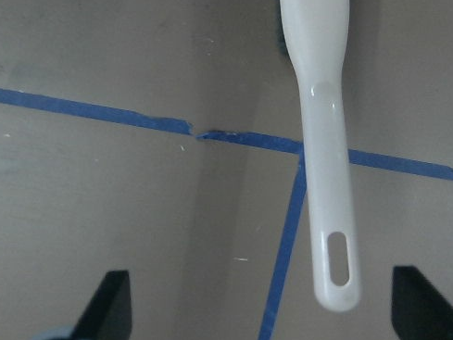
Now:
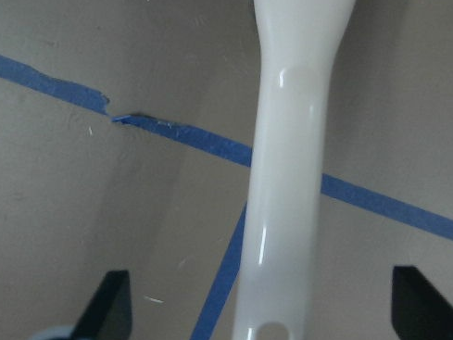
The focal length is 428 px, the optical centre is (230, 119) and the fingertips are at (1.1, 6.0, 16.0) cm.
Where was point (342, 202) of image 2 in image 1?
[361, 166]
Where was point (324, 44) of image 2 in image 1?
[334, 67]
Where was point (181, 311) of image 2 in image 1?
[261, 264]
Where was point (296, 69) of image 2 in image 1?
[320, 84]
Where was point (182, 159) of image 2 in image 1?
[246, 156]
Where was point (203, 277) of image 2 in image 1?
[273, 236]
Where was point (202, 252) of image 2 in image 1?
[270, 219]
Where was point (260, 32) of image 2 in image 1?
[294, 65]
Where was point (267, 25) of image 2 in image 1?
[298, 59]
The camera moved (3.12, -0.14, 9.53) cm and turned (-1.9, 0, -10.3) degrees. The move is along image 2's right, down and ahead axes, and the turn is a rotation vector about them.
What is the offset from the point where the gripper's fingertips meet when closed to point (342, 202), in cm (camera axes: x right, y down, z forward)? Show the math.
Match in image 1: (361, 166)
Lens distortion: small
Without the rotation = (361, 166) rotated by (1.9, 0, 10.3) degrees = (351, 174)
Disparity in y = 174 - 202 = -28 px
Pixels from centre = 174 - 119 = 55 px
Depth = (focal length * move down - pixels from centre * move ahead) / disparity = (428 * (-0.14) - 55 * 9.53) / (-28) = (-59.92 - 524.15) / (-28) = -584.07 / (-28) = 20.9 cm
Right of the camera = (x - centre x) * depth / focal length = (342 - 230) * 20.9 / 428 = 5.5 cm
Down from the camera = (y - centre y) * depth / focal length = (202 - 119) * 20.9 / 428 = 4.1 cm
Offset = (right, down, depth) - fingertips = (5.5, 4.1, 20.9) - (1.1, 6.0, 16.0) = (4.4, -1.9, 4.9) cm
Would closing now pinch that exact spot? no
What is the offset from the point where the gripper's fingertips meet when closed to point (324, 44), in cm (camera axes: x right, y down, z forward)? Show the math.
Match in image 1: (334, 67)
Lens distortion: small
Without the rotation = (334, 67) rotated by (1.9, 0, 10.3) degrees = (343, 72)
Disparity in y = 72 - 44 = 28 px
Pixels from centre = 72 - 119 = -47 px
Depth = (focal length * move down - pixels from centre * move ahead) / disparity = (428 * (-0.14) - (-47) * 9.53) / 28 = (-59.92 - (-447.91)) / 28 = 387.99 / 28 = 13.9 cm
Right of the camera = (x - centre x) * depth / focal length = (324 - 230) * 13.9 / 428 = 3.1 cm
Down from the camera = (y - centre y) * depth / focal length = (44 - 119) * 13.9 / 428 = -2.4 cm
Offset = (right, down, depth) - fingertips = (3.1, -2.4, 13.9) - (1.1, 6.0, 16.0) = (2.0, -8.4, -2.1) cm
Would closing now pinch that exact spot? no
